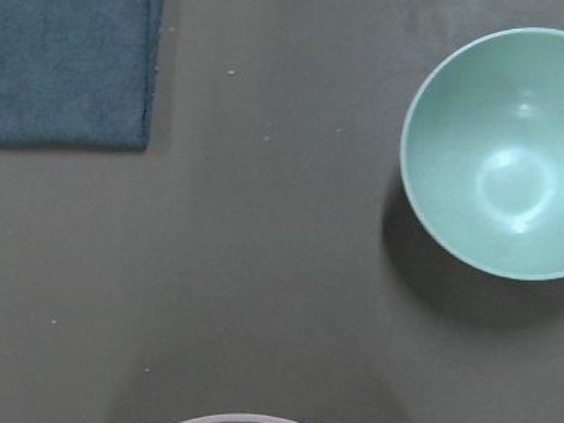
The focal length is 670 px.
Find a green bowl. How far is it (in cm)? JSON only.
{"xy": [535, 143], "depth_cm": 39.0}
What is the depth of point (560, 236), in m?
0.376
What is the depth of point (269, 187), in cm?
41.9
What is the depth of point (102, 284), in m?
0.427
